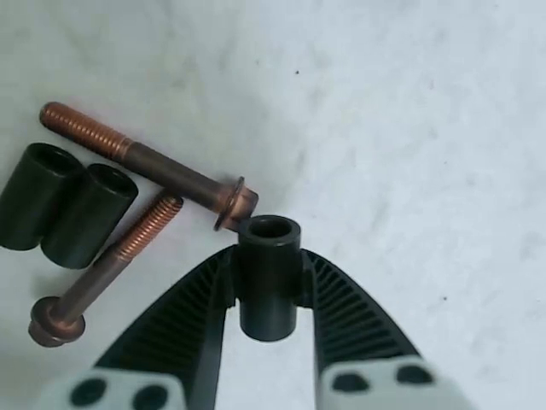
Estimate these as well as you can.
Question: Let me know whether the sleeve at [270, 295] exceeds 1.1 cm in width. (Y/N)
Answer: Y

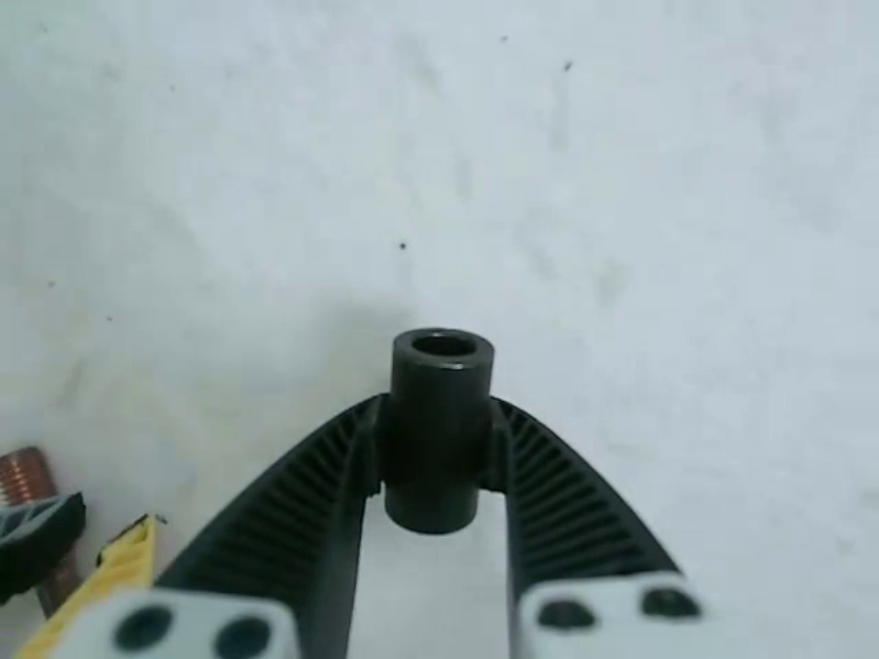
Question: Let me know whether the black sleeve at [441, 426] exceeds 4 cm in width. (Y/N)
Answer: N

